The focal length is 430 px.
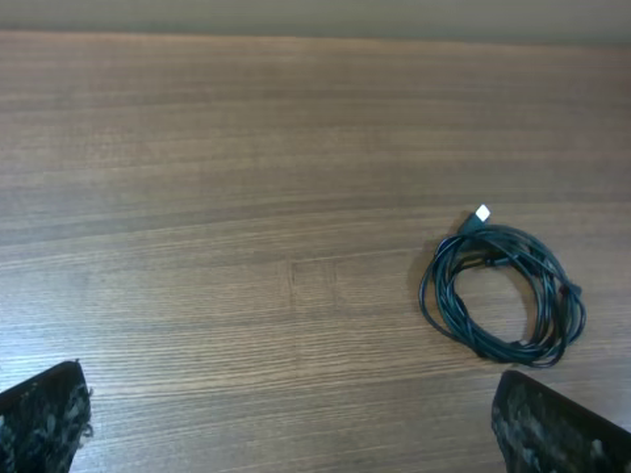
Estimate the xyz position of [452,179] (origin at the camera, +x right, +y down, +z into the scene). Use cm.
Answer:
(13.6, -5.7, 43.1)

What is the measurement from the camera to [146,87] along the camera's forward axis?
425 millimetres

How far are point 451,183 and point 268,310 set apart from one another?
0.732 feet

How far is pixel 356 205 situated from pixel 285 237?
7.5 cm

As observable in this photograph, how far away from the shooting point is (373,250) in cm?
38.1

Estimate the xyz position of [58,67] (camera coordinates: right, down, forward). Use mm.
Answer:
(-262, -172, 420)

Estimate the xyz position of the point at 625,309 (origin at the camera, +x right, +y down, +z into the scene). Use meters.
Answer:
(0.280, 0.066, 0.394)

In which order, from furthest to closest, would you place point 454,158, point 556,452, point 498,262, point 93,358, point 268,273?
point 454,158
point 498,262
point 268,273
point 93,358
point 556,452

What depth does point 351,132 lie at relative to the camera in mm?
439

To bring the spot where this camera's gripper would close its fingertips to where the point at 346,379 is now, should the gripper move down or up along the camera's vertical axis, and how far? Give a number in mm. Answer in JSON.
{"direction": "down", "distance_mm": 75}

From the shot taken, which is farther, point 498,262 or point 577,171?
point 577,171

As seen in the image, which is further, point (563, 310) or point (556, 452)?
point (563, 310)

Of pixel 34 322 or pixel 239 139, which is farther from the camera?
pixel 239 139

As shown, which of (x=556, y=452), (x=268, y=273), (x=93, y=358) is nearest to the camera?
(x=556, y=452)

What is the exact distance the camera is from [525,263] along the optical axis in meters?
0.39

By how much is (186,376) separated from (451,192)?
0.966ft

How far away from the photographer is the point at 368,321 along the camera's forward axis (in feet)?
1.15

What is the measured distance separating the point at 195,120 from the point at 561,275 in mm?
367

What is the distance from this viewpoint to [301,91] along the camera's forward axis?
0.45m

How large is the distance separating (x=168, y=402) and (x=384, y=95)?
369 mm

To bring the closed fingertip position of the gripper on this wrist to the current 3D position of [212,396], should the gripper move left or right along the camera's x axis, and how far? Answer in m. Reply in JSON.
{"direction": "left", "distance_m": 0.070}

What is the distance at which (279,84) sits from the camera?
0.45 metres

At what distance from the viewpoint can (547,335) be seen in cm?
36.5

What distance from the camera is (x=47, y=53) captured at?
42.6 cm

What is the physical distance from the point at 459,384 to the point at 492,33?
43.5cm

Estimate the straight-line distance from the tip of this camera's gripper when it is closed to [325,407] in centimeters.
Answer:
24.0

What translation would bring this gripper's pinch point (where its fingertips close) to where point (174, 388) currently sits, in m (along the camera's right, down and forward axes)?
(-0.098, 0.077, 0.210)
